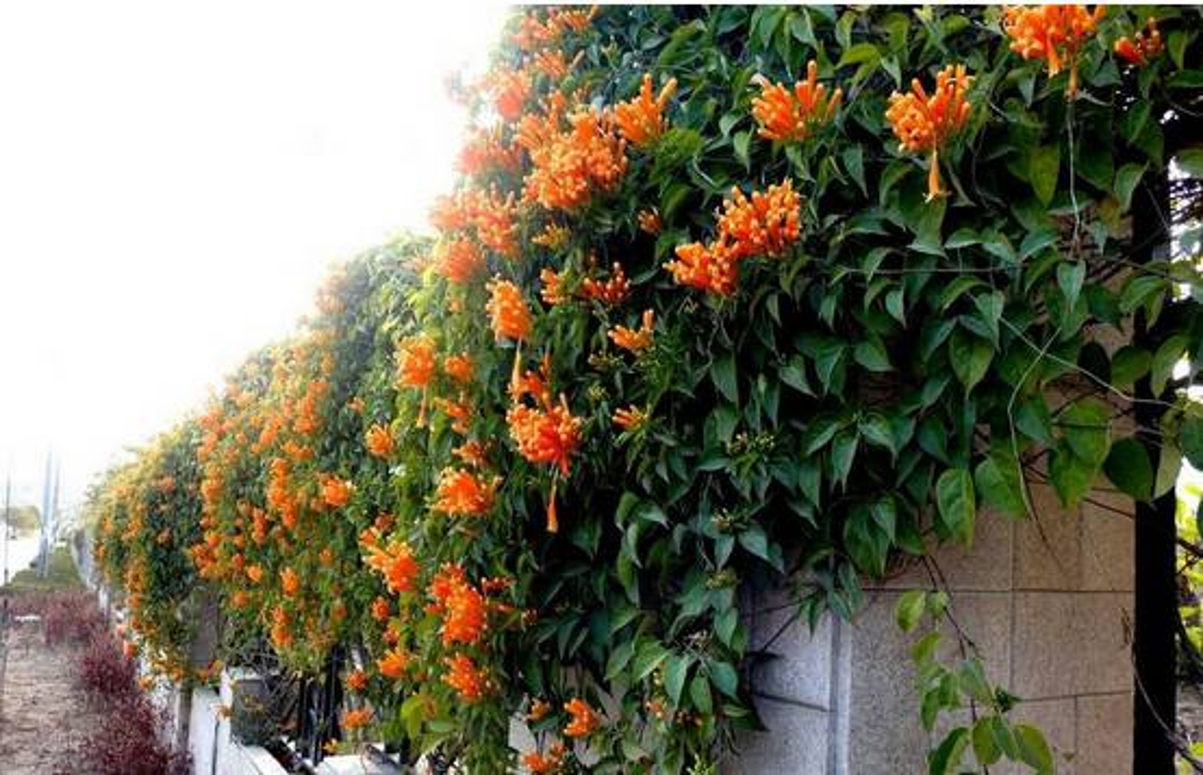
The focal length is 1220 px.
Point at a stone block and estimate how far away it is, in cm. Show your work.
Pixel: (789, 652)
Opposite edges: (763, 593), (819, 708)
Apparent span = √((819 − 763)² + (708 − 593)²) = 128 px
True span ≈ 17.2 cm
Distance = focal length × true span ÷ apparent span = 1220 × 17.2 ÷ 128 = 163.9 cm
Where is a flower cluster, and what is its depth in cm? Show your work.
Pixel: (741, 237)
Opposite edges: (680, 283), (798, 196)
Apparent span = √((798 − 680)² + (283 − 196)²) = 147 px
True span ≈ 17.8 cm
Distance = focal length × true span ÷ apparent span = 1220 × 17.8 ÷ 147 = 147.7 cm
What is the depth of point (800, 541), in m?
1.615
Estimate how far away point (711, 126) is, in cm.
170.4
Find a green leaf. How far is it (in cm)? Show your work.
Pixel: (956, 504)
Opposite edges: (952, 469), (963, 541)
Apparent span = √((963 − 952)² + (541 − 469)²) = 73 px
True span ≈ 8.5 cm
Distance = focal length × true span ÷ apparent span = 1220 × 8.5 ÷ 73 = 142.1 cm
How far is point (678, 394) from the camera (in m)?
1.658
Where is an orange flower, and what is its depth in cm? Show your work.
Pixel: (930, 118)
Opposite edges: (928, 200), (945, 68)
Apparent span = √((945 − 928)² + (200 − 68)²) = 133 px
True span ≈ 15.1 cm
Distance = focal length × true span ÷ apparent span = 1220 × 15.1 ÷ 133 = 138.5 cm
